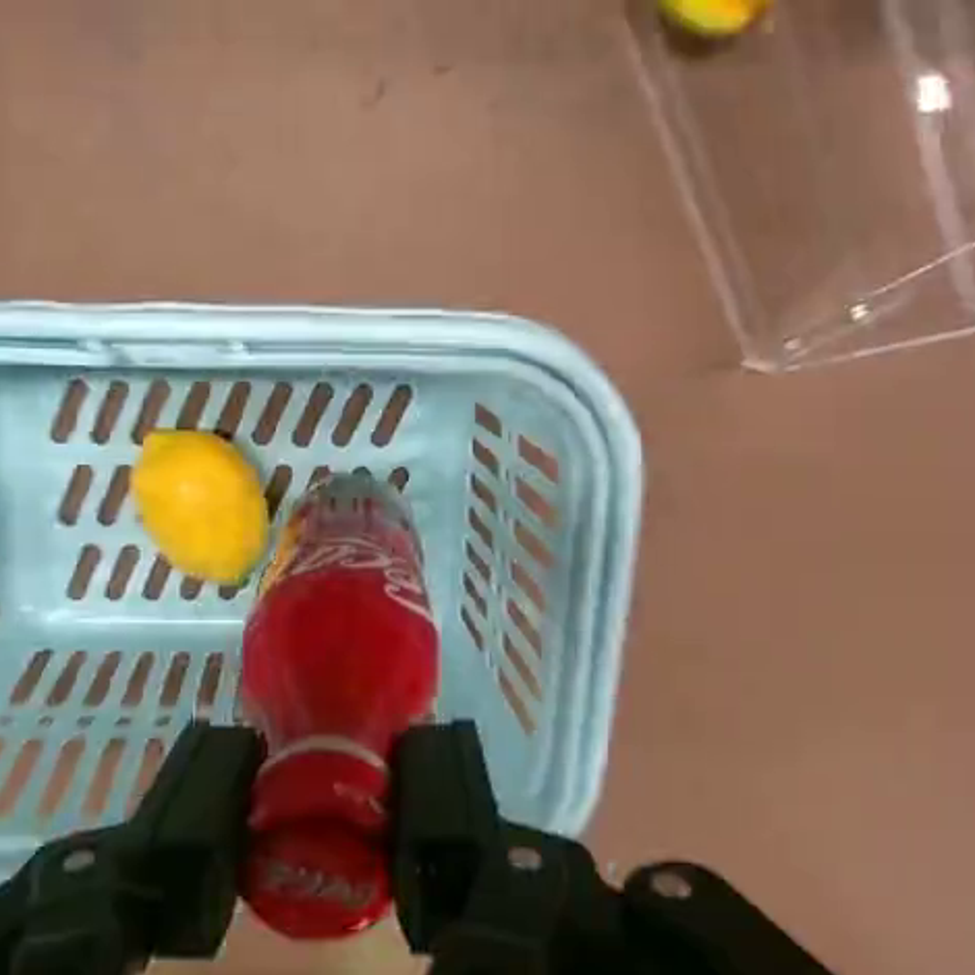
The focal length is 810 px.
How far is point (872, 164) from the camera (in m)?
0.419
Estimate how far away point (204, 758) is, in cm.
12.7
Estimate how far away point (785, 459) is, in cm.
46.8
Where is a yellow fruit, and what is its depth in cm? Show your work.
Pixel: (200, 505)
Edges: (195, 577), (204, 433)
Size in pixels = sqrt((204 - 195)**2 + (577 - 433)**2) = 144 px
Real size ~ 7.5 cm
Depth = focal length * real size / size in pixels = 810 * 7.5 / 144 = 42.2 cm
